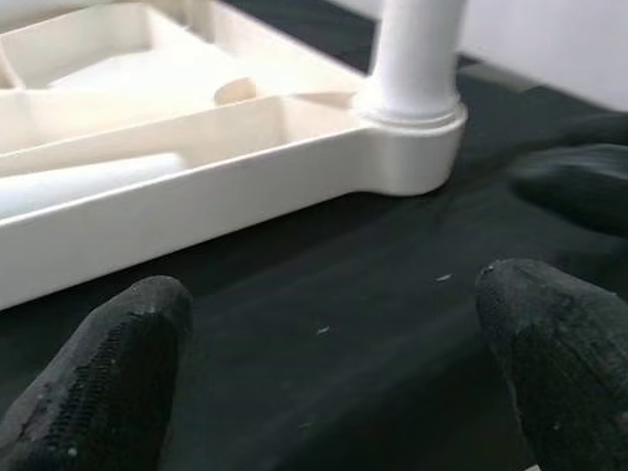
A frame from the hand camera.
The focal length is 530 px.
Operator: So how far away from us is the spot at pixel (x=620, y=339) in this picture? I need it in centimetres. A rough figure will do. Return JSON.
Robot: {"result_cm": 7}
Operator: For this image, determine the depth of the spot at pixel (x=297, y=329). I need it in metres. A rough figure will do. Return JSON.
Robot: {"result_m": 0.20}
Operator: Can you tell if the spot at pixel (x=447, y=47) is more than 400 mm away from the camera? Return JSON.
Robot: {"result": false}
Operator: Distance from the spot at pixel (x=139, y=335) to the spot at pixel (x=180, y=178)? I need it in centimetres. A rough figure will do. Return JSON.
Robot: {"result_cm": 13}
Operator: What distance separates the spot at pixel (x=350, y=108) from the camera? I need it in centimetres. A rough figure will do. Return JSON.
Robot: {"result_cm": 27}
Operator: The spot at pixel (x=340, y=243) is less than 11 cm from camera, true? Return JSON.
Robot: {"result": false}
